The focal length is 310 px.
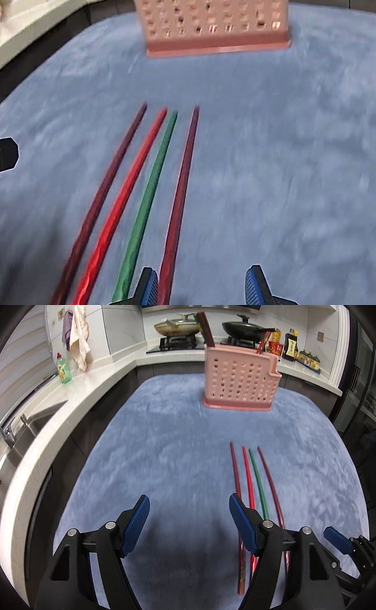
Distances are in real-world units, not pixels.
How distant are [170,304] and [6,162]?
0.125 m

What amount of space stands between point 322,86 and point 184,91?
0.138 metres

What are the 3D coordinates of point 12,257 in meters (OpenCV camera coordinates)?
(-0.134, 0.074, 0.197)

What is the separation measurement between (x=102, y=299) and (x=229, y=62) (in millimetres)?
283

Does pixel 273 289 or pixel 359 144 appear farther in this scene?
pixel 359 144

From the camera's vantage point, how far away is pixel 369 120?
23.7 cm

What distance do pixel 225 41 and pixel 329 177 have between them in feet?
0.753

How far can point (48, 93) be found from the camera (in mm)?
384

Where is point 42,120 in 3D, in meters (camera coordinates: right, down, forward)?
(-0.169, -0.042, 0.331)

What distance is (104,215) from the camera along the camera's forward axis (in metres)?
0.211

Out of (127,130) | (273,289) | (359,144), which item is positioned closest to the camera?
(273,289)

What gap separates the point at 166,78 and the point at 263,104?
121 mm

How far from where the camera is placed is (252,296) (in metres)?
0.103

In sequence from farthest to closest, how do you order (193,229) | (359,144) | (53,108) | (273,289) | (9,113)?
(9,113), (53,108), (359,144), (193,229), (273,289)

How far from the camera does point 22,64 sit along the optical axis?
57.9 centimetres

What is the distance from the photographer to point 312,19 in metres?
0.429

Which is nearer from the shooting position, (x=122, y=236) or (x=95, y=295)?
(x=95, y=295)

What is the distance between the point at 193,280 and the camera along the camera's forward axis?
0.540 feet

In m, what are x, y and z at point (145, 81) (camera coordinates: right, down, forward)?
(-0.048, -0.081, 0.343)

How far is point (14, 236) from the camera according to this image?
0.212 m

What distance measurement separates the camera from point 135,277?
0.561 ft

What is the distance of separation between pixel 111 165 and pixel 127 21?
41.2cm
